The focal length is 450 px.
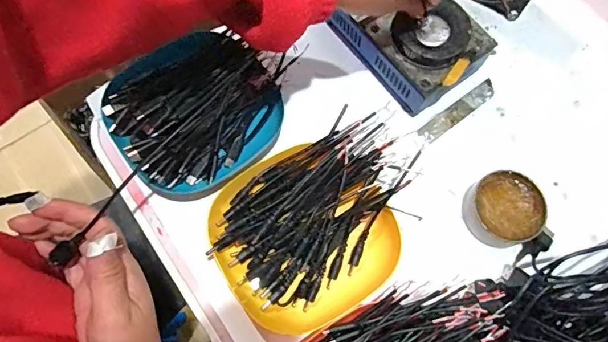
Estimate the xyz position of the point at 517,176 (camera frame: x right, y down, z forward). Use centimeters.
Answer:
(18.8, 0.5, 38.8)

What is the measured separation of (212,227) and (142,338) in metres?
0.100

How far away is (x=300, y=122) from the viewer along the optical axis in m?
0.440

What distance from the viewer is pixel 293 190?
37.8 centimetres

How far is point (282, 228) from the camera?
1.217 ft

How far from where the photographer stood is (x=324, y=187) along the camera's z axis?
0.373 m

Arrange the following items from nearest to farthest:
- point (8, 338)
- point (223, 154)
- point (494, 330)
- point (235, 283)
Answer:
1. point (8, 338)
2. point (494, 330)
3. point (235, 283)
4. point (223, 154)

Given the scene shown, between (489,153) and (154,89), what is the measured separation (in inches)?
12.28

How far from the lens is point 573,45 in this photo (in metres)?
0.463

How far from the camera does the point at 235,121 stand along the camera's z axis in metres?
0.403

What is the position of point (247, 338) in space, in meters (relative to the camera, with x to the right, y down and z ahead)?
(-0.045, 0.134, 0.363)

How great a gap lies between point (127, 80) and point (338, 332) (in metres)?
0.278

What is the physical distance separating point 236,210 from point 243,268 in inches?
1.91

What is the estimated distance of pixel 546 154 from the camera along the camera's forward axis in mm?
420

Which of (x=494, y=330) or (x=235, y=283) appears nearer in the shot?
(x=494, y=330)

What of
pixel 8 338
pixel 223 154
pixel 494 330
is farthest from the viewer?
pixel 223 154

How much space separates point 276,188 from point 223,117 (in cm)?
8.0

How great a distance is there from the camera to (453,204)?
404 millimetres

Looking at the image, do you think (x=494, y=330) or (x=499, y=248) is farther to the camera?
(x=499, y=248)

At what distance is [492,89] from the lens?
44.2 cm

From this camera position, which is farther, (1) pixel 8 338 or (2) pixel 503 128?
(2) pixel 503 128

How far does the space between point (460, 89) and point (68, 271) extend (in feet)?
1.252

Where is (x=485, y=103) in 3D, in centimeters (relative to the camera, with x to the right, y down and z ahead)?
(17.9, -6.7, 43.5)
